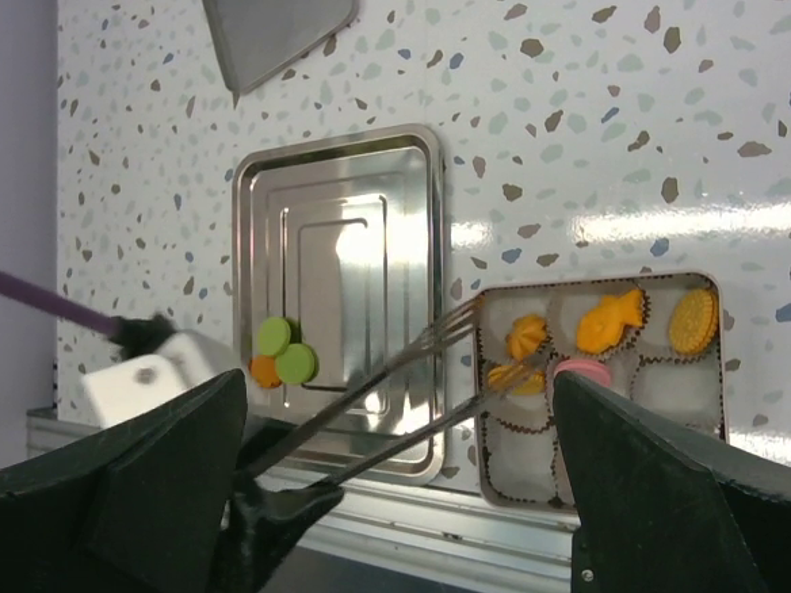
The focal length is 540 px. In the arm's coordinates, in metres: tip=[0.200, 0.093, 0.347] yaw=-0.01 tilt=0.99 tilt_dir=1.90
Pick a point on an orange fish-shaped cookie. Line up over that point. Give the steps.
Orange fish-shaped cookie: at (602, 325)
Where the gripper would land: (580, 352)
Error right in the picture: about 0.018 m
Error up in the picture: about 0.021 m
Picture right, in the arm's axes = (cos(yaw), sin(yaw)) = (cos(-0.01), sin(-0.01)) = (1.000, -0.010)
Picture up, in the arm's axes = (-sin(yaw), cos(yaw)) = (0.010, 1.000)
Move = error right * picture right + error up * picture up = 0.018 * (1.000, -0.010) + 0.021 * (0.010, 1.000) = (0.018, 0.021) m
Target = tip + move = (0.200, 0.093) + (0.018, 0.021) = (0.218, 0.114) m
Length of the move = sqrt(0.018^2 + 0.021^2) = 0.028 m
Already lined up (within 0.02 m)? 0.028 >= 0.02, so no
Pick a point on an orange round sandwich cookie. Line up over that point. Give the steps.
Orange round sandwich cookie: at (695, 314)
Where the gripper would land: (580, 352)
Error right in the picture: about 0.083 m
Error up in the picture: about 0.029 m
Picture right, in the arm's axes = (cos(yaw), sin(yaw)) = (cos(-0.01), sin(-0.01)) = (1.000, -0.010)
Picture up, in the arm's axes = (-sin(yaw), cos(yaw)) = (0.010, 1.000)
Move = error right * picture right + error up * picture up = 0.083 * (1.000, -0.010) + 0.029 * (0.010, 1.000) = (0.083, 0.028) m
Target = tip + move = (0.200, 0.093) + (0.083, 0.028) = (0.283, 0.121) m
Length of the move = sqrt(0.083^2 + 0.028^2) = 0.088 m
Already lined up (within 0.02 m)? 0.088 >= 0.02, so no
